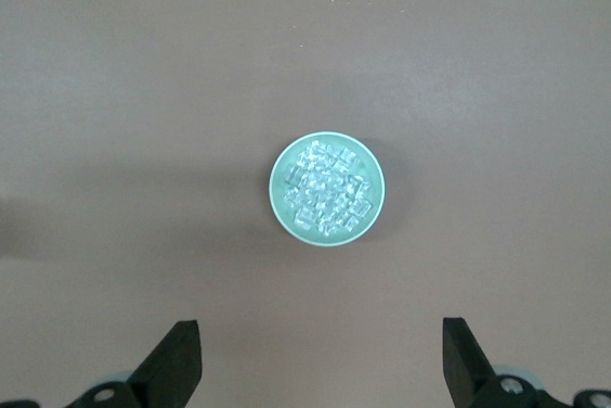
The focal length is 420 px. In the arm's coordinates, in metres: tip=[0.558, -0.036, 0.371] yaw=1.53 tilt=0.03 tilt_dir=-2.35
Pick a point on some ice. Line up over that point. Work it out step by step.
Ice: pixel (327, 188)
Going straight down, the gripper lands at: (344, 195)
Error right in the picture ~ -0.020 m
Error up in the picture ~ 0.009 m
Picture right, in the arm's axes = (cos(yaw), sin(yaw)) = (cos(1.53), sin(1.53)) = (0.041, 0.999)
Picture up, in the arm's axes = (-sin(yaw), cos(yaw)) = (-0.999, 0.041)
Move = error right * picture right + error up * picture up = -0.020 * (0.041, 0.999) + 0.009 * (-0.999, 0.041) = (-0.010, -0.020) m
Target = tip + move = (0.558, -0.036) + (-0.010, -0.020) = (0.548, -0.056) m
Length of the move = sqrt((-0.010)**2 + (-0.020)**2) = 0.022 m
Lined up before moving (within 0.02 m)? 0.022 >= 0.02, so no
